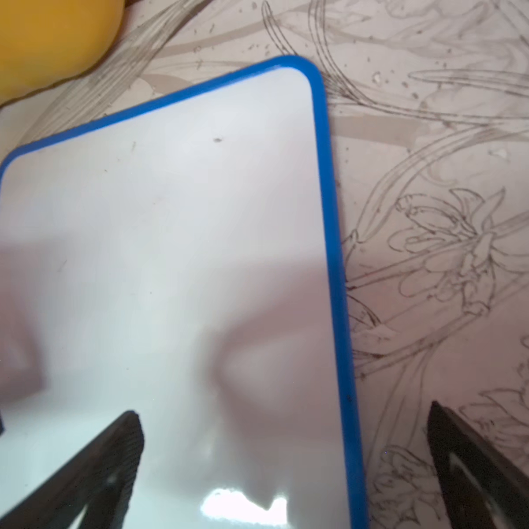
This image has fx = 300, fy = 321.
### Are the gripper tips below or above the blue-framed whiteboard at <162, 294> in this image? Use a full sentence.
In the image, the gripper tips are below the blue-framed whiteboard at <162, 294>.

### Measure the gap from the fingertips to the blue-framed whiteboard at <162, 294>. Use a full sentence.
The separation between the fingertips and the blue-framed whiteboard at <162, 294> measures 0.083 meters.

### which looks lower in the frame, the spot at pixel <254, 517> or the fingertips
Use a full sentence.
The spot at pixel <254, 517> is lower in the frame.

